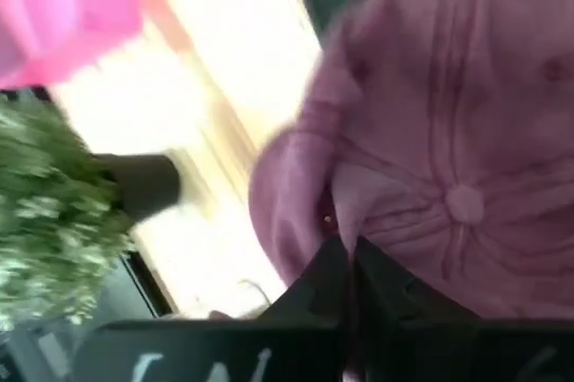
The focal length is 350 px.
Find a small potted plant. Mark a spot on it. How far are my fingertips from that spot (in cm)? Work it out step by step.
Where the fingertips would meet: at (348, 254), depth ≈ 11.0 cm
Small potted plant: at (62, 196), depth ≈ 24.5 cm
Ahead = object depth - fingertip depth = 24.5 - 11.0 = 13.5 cm
Right of the fingertips ≈ -19.3 cm
Down from the fingertips ≈ -1.7 cm
Total distance = sqrt(ahead^2 + right^2 + down^2) = sqrt(13.5^2 + (-19.3)^2 + (-1.7)^2) = 23.6 cm
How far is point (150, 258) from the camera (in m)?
0.464
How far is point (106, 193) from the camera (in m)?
0.279
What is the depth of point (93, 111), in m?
0.449
